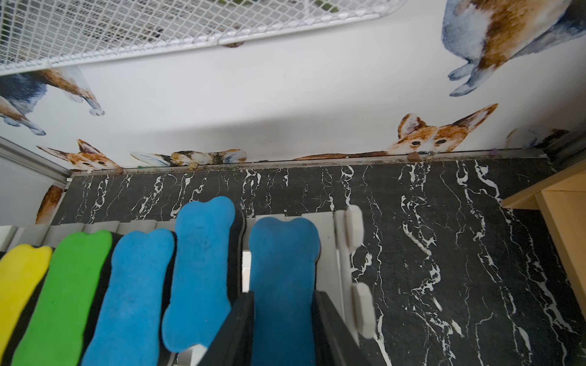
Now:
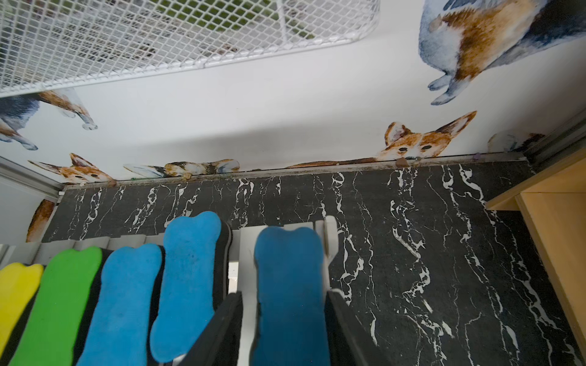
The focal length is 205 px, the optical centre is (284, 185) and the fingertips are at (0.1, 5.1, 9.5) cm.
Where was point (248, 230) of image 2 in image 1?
[251, 220]
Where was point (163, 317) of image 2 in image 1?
[175, 305]
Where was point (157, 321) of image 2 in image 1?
[169, 310]
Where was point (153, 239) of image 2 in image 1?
[164, 225]
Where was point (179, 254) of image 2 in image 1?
[192, 241]
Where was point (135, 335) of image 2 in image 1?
[147, 322]
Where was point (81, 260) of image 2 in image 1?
[91, 243]
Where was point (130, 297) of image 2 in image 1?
[142, 283]
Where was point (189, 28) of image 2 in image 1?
[198, 4]
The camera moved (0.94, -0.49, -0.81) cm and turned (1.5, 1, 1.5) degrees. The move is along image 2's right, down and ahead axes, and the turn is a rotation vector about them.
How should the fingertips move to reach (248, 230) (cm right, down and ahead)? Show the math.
Match in image 1: (251, 220)
Lens distortion: small
With the camera's turn undone = (251, 220) rotated by (-1.5, -1, -1.5) degrees = (248, 227)
Disparity in y = 227 - 230 = -3 px, too small to triangulate
Depth by eye ≈ 14.9 cm
Right of the camera ≈ -2.6 cm
Down from the camera ≈ 3.0 cm
Offset = (right, down, depth) - fingertips = (-2.6, 3.0, 14.9) - (0.1, 5.1, 9.5) = (-2.7, -2.1, 5.4) cm
Would the fingertips close on that exact spot? no
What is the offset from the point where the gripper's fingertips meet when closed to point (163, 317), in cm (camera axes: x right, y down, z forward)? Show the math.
Match in image 1: (175, 305)
Lens distortion: small
With the camera's turn undone = (175, 305) rotated by (-1.5, -1, -1.5) degrees = (172, 316)
Disparity in x = 172 - 163 = 9 px, too small to triangulate
Depth by eye ≈ 11.0 cm
Right of the camera ≈ -6.5 cm
Down from the camera ≈ 6.6 cm
Offset = (right, down, depth) - fingertips = (-6.5, 6.6, 11.0) - (0.1, 5.1, 9.5) = (-6.6, 1.5, 1.5) cm
Would the fingertips close on that exact spot? no
